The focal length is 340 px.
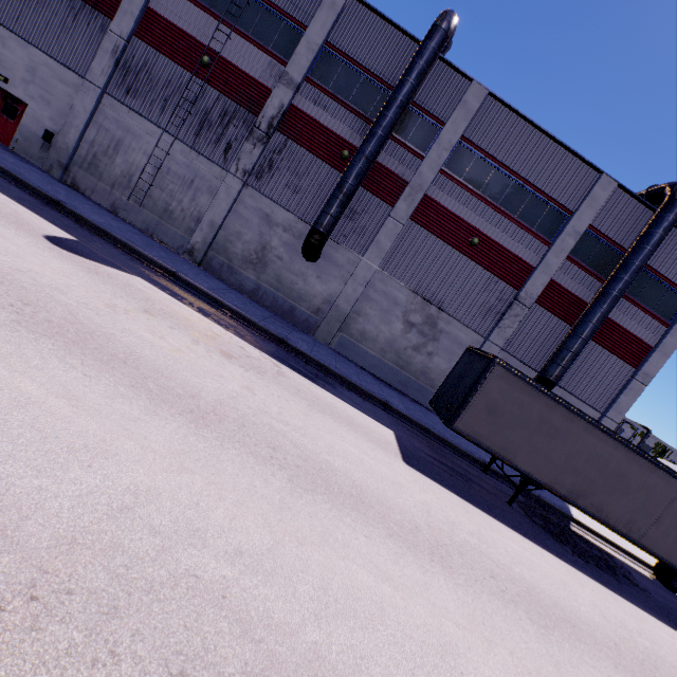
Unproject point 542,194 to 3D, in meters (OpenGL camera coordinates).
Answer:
(10.45, 7.41, -17.38)

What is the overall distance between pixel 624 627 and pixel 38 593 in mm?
11700

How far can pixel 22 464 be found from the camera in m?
3.33

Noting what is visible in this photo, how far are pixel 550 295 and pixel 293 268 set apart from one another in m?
13.8

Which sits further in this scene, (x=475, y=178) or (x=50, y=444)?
(x=475, y=178)

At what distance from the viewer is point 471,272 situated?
58.8 feet

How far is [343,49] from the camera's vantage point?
1645 cm

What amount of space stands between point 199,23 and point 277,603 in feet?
74.9

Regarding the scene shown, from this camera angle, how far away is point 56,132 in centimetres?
1698

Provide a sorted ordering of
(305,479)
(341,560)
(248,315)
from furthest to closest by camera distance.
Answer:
(248,315) → (305,479) → (341,560)

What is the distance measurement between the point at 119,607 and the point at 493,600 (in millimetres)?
5999

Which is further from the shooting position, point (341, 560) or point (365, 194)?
point (365, 194)

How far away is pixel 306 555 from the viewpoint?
4375mm

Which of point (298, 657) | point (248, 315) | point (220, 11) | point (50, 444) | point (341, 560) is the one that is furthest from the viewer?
point (220, 11)

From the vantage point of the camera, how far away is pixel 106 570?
2.92m

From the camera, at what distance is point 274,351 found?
12297mm

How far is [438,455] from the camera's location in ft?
40.5

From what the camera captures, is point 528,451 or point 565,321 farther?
point 565,321

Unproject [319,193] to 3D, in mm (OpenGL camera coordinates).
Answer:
(-950, 7466, -17375)

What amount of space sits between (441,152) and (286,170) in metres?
7.86

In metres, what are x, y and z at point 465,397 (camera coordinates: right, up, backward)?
(4.24, -1.95, -11.25)

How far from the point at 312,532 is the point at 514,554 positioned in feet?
20.5

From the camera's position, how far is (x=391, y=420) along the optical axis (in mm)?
13047
